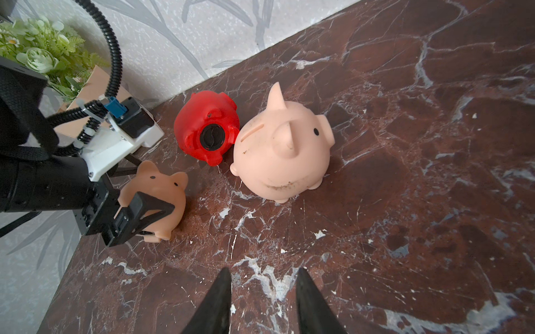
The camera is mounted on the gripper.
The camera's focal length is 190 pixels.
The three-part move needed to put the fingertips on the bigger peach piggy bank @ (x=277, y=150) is 14 millimetres right, 22 millimetres up and 105 millimetres forward.
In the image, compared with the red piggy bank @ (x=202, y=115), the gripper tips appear lower.
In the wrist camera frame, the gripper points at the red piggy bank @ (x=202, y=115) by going up.
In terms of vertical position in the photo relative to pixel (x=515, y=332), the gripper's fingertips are further up.
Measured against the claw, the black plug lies left.
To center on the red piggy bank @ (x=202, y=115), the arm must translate left.
